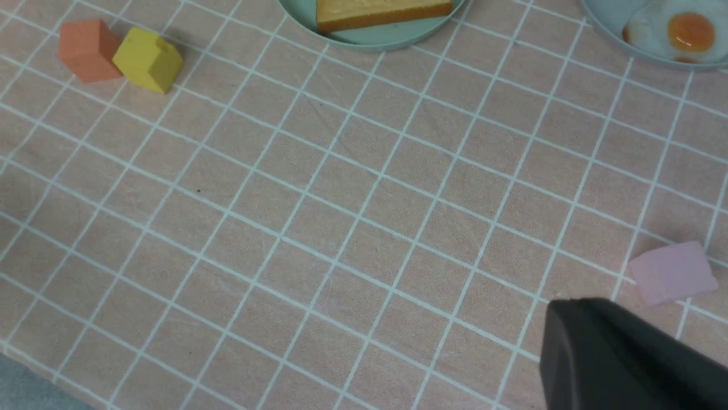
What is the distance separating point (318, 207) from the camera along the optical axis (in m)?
0.409

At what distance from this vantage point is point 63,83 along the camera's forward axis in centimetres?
46.2

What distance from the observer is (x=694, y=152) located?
404 millimetres

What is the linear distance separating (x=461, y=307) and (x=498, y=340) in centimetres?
3.4

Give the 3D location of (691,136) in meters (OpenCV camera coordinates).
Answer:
(0.250, -0.062, 0.409)

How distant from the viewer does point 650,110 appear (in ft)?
1.373

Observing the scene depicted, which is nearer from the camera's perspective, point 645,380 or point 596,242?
point 645,380

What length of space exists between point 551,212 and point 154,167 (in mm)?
322

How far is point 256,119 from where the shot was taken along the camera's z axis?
439mm

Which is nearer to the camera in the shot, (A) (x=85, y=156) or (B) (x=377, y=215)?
(B) (x=377, y=215)

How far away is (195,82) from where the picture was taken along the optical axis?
0.454 meters

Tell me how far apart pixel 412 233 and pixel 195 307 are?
173 mm

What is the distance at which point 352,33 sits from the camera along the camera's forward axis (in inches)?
18.05

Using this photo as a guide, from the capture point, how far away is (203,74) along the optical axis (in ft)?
1.498

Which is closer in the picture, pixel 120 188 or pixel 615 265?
pixel 615 265

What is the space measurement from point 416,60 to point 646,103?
192 mm

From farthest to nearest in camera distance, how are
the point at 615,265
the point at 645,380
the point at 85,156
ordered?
the point at 85,156, the point at 615,265, the point at 645,380

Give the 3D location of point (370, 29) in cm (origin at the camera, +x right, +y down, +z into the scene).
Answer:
(-0.4, -16.4, 45.9)

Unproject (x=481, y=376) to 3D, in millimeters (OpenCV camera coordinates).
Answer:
(74, 113, 360)

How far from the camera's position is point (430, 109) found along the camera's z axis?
1.416ft

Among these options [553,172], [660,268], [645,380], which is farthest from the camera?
[553,172]

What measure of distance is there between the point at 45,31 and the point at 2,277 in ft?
0.767

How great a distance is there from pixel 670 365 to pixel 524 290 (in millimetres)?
298
